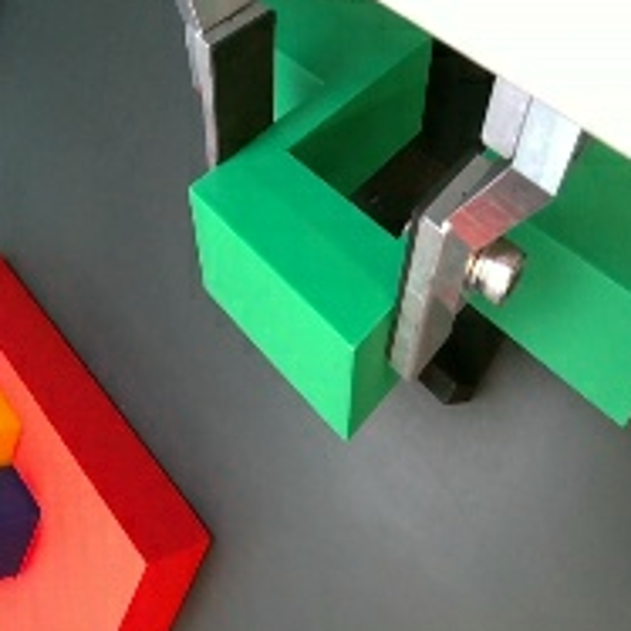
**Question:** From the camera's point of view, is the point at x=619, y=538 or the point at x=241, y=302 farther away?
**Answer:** The point at x=619, y=538

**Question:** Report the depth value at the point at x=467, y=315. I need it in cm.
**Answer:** About 22.3cm

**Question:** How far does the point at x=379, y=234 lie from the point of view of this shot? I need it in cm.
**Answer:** About 15.9cm

